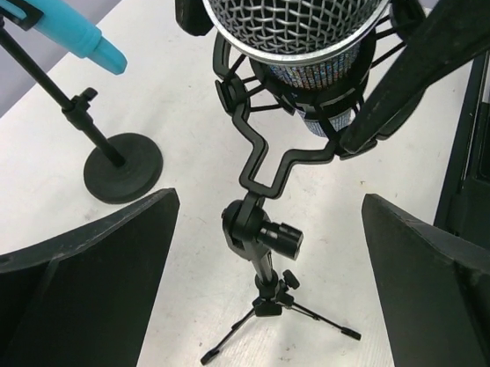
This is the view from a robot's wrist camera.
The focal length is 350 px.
1. Which side of the image would the microphone at (30, 3) move toward on its way to the small black tripod stand at (251, 234), the left or the right?
Right
2. Along the camera's depth axis, is the small black tripod stand at (251, 234) closer or farther than the microphone at (30, 3)?
Closer
3. As seen in the frame, should the small black tripod stand at (251, 234) be carried up or down to reach the microphone at (30, 3)?
Up
